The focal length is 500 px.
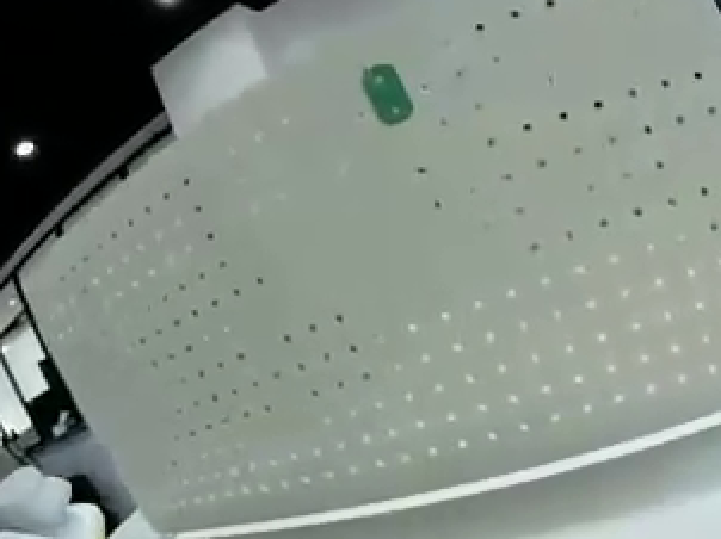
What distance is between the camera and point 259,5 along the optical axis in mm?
2858

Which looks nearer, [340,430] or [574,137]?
[574,137]

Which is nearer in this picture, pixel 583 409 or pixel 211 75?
pixel 583 409

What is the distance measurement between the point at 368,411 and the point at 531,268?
0.17 meters

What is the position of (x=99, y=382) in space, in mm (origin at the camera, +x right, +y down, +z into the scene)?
(-292, 113, 496)

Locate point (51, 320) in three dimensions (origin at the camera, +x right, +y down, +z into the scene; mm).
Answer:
(-356, 43, 501)

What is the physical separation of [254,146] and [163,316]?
0.588 ft

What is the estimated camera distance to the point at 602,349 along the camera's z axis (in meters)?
0.33

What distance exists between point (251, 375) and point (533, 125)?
301 millimetres

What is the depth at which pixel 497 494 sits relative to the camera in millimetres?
362

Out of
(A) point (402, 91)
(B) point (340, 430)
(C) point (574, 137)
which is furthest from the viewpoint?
(B) point (340, 430)

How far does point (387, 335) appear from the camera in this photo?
0.38 metres

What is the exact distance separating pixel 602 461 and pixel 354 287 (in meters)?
0.24

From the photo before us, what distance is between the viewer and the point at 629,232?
305 mm

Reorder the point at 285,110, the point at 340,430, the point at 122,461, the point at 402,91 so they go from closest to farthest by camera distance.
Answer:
1. the point at 402,91
2. the point at 285,110
3. the point at 340,430
4. the point at 122,461

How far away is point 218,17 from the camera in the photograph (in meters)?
2.63

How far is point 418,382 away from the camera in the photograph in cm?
37.6

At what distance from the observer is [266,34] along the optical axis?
107.93 inches

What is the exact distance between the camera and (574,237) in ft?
1.04

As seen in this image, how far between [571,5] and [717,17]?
105mm

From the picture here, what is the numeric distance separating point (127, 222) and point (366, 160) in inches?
9.19

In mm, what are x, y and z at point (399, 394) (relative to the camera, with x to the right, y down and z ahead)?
(30, 97, 384)

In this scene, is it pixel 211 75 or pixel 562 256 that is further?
pixel 211 75
